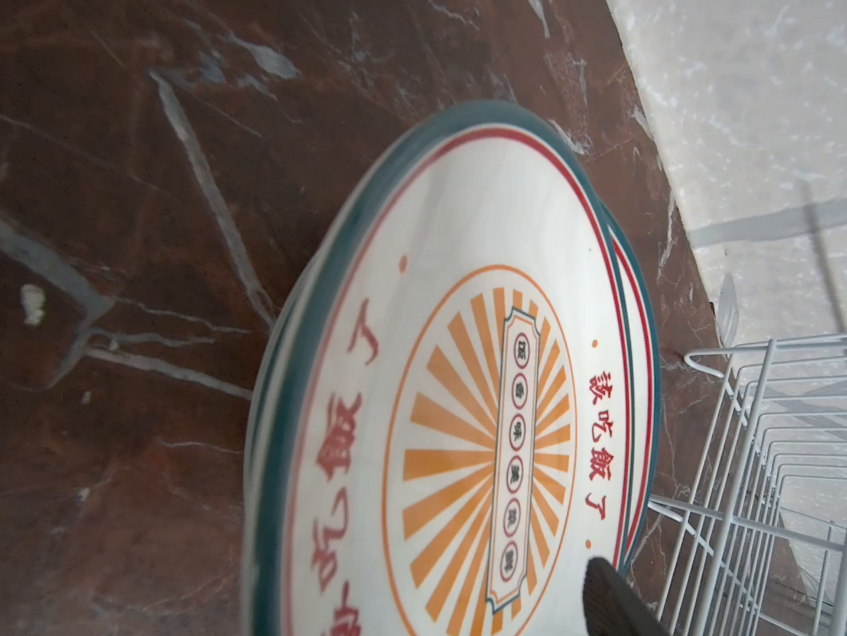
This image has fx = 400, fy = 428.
How far ahead of your fingertips is the white sunburst plate located at (x=441, y=447), counting only the way the gripper faces?
[a] 133 millimetres
[b] 47 millimetres
[c] 79 millimetres
Answer: b
Compute the lateral displacement of the white sunburst plate located at (x=441, y=447) from the center of the fingertips. Give it in mm.
Answer: left 8 millimetres
